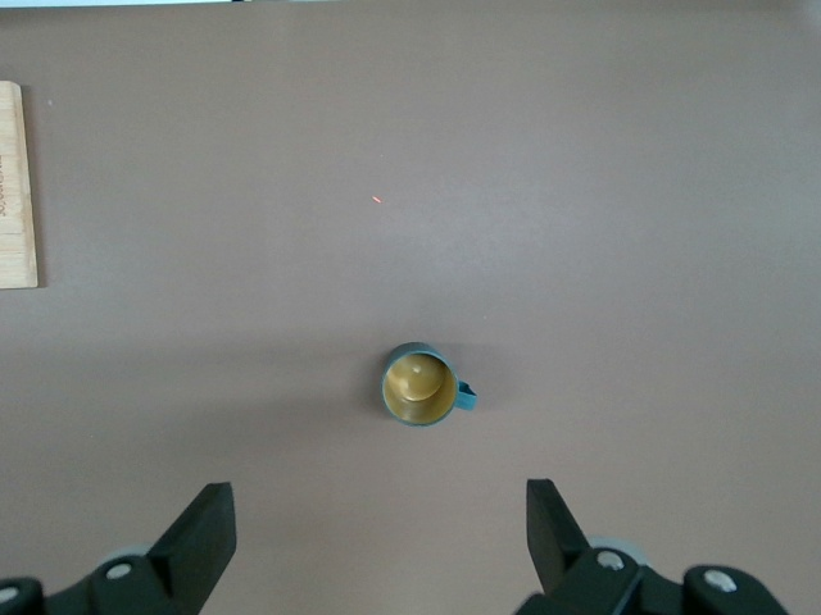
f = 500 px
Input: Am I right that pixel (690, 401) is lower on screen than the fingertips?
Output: No
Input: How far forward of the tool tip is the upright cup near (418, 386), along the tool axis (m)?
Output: 0.441 metres
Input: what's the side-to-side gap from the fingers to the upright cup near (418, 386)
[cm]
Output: Right: 2.1 centimetres
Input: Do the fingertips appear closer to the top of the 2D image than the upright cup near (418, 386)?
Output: No
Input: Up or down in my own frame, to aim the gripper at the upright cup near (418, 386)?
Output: Down
